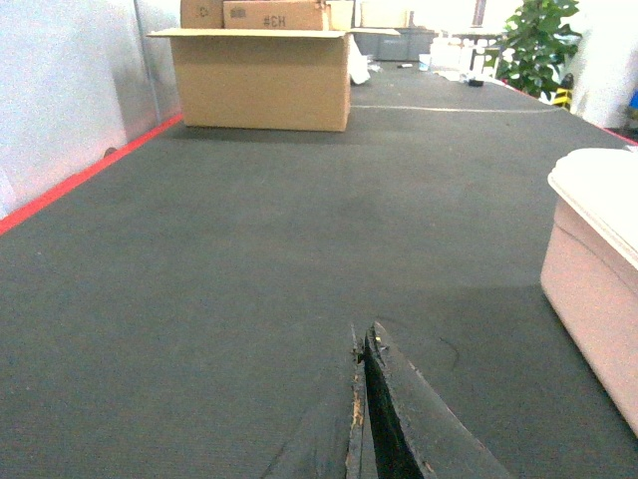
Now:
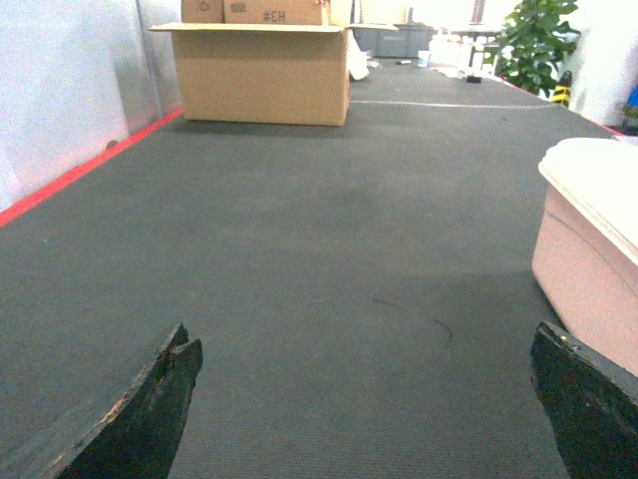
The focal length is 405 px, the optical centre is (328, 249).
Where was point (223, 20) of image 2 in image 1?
[223, 26]
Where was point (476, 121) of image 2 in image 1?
[478, 126]
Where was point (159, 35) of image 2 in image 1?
[158, 41]
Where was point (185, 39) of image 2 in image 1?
[185, 45]
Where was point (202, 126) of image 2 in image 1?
[202, 132]
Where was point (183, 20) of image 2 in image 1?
[183, 26]
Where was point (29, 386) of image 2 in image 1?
[17, 412]
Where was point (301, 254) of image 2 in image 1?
[302, 267]
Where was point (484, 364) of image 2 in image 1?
[494, 386]
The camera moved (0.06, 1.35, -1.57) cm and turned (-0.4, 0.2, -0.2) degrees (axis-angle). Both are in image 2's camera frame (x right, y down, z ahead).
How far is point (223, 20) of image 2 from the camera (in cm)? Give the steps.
Match in image 1: (223, 26)
Lens distortion: small
With the camera's turn undone = (223, 26) rotated by (0.4, -0.2, 0.2) degrees = (222, 22)
Shift in y = 22 - 20 = 2 px, too small to triangulate
Depth ≈ 104.9 cm
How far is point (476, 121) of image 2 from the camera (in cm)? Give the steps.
Match in image 1: (478, 126)
Lens distortion: small
With the camera's turn undone = (478, 126) rotated by (0.4, -0.2, 0.2) degrees = (477, 124)
Shift in y = 124 - 121 = 3 px, too small to triangulate
Depth ≈ 122.1 cm
